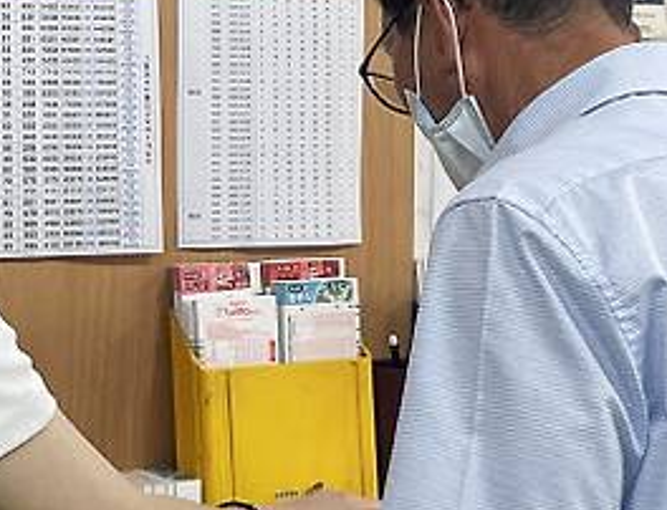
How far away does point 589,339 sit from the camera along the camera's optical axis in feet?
3.84

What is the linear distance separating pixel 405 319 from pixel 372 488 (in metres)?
0.29

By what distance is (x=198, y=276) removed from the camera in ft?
7.08

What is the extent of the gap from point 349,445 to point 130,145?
46 centimetres

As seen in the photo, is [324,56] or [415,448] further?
[324,56]

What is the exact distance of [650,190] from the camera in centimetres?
121

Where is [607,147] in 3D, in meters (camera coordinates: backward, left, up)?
(-1.23, -0.19, 0.07)

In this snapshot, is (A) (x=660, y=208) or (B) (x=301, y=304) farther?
(B) (x=301, y=304)

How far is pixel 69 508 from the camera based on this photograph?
1.29 metres

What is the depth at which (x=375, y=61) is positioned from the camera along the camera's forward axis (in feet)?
7.56

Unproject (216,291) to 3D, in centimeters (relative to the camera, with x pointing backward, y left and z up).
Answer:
(-216, 14, -5)

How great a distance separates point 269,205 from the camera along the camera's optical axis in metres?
2.26

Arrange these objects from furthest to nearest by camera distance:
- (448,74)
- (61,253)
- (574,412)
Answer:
(61,253), (448,74), (574,412)

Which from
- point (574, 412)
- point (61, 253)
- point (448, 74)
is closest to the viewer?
point (574, 412)

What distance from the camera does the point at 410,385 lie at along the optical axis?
47.6 inches

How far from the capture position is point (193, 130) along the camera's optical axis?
2.21 m

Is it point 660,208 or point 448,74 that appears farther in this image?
point 448,74

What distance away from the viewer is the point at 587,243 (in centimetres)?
118

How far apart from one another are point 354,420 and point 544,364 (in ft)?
3.36

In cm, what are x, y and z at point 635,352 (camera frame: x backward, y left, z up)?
(-117, -20, -6)

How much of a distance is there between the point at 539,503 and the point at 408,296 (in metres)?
1.24

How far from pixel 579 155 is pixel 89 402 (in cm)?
105

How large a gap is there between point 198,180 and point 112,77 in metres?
0.18
